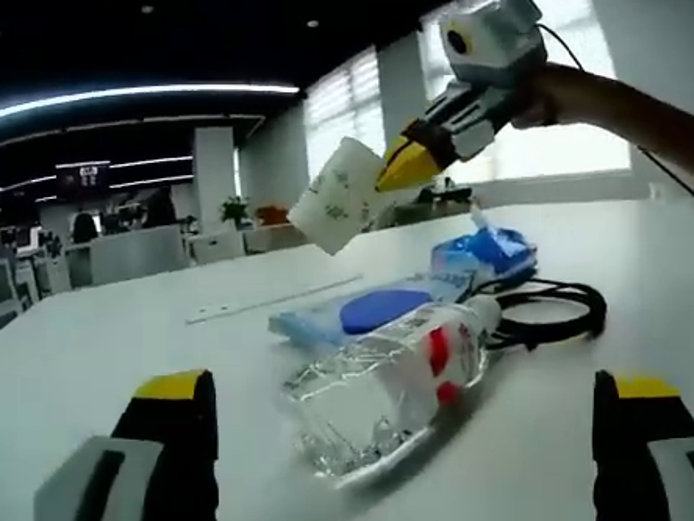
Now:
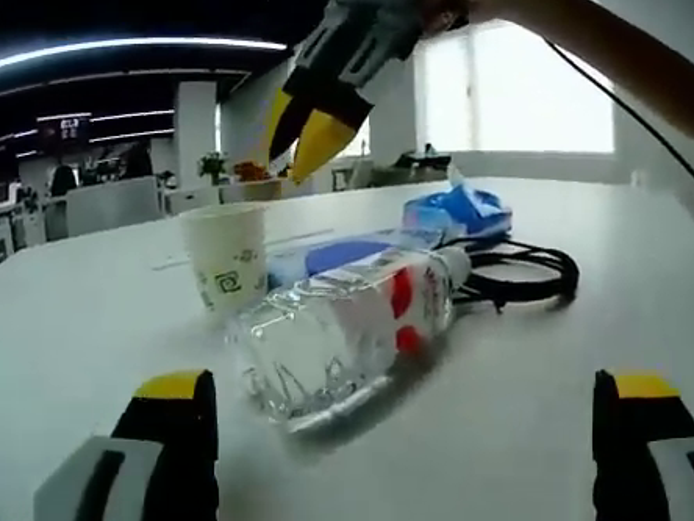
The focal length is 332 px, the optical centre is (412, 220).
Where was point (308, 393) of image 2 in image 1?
[356, 450]
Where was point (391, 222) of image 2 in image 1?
[420, 268]
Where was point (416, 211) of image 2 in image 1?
[444, 256]
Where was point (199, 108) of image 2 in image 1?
[217, 153]
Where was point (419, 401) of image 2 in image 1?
[460, 448]
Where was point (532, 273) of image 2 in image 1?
[559, 310]
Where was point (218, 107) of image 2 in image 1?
[235, 152]
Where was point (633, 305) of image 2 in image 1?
[660, 333]
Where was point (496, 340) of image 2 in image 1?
[530, 379]
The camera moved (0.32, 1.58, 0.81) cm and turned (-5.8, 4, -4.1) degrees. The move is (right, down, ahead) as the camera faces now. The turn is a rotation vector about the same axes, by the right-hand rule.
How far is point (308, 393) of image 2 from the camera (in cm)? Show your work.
Same point in image 1: (356, 450)
Lens distortion: too large to triangulate
Depth by eye ≈ 12.0 cm
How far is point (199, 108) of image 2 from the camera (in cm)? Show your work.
Same point in image 1: (217, 153)
Lens distortion: too large to triangulate
Depth by eye ≈ 464.1 cm
